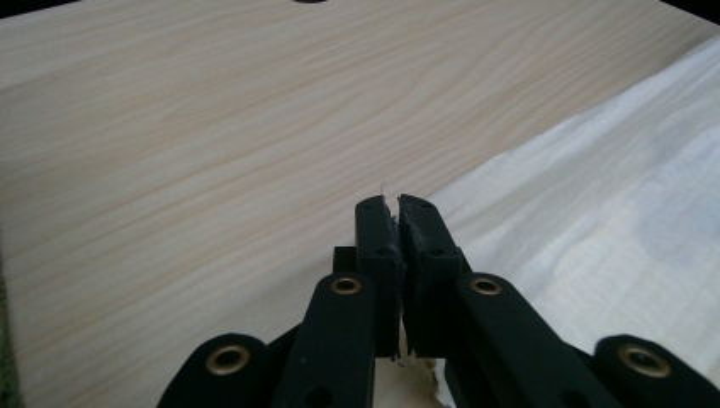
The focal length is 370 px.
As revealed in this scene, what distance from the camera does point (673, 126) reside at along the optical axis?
22.7 cm

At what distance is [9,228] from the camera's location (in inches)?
6.80

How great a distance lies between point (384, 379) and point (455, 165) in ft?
0.383

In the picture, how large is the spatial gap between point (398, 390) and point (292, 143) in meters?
0.137

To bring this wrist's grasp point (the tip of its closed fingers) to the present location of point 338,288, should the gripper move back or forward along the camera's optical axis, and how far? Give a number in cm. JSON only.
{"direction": "back", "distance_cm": 3.8}

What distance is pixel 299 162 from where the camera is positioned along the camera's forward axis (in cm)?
20.1

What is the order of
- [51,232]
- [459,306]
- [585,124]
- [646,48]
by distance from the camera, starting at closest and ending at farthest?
[459,306] → [51,232] → [585,124] → [646,48]

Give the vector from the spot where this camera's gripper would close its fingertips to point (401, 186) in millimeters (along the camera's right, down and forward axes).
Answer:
(12, -17, 80)

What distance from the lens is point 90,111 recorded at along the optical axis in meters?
0.222

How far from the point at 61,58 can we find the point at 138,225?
0.550 feet

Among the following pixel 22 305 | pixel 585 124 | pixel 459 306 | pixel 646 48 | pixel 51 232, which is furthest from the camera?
pixel 646 48

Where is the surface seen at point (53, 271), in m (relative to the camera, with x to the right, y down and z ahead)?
(-0.135, 0.029, 0.160)

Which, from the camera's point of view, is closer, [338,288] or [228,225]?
[338,288]

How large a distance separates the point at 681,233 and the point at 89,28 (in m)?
0.404

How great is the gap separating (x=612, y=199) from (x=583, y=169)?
0.022 m

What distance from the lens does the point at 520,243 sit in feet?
0.570

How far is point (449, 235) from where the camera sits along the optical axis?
0.086 m

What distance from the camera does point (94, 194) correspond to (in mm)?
185

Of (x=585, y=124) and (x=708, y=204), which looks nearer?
(x=708, y=204)

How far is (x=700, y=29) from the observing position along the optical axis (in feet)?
0.976

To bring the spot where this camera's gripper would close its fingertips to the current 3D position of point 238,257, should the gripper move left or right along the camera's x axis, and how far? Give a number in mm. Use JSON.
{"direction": "left", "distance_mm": 65}

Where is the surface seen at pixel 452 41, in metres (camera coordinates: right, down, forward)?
(0.070, -0.123, 0.278)

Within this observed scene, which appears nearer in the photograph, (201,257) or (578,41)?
(201,257)

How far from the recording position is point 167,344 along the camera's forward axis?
5.65 inches

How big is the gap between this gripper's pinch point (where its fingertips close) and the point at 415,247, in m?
0.030

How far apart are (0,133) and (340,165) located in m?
0.196

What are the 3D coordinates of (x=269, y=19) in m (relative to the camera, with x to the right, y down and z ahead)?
(-0.072, -0.146, 0.290)
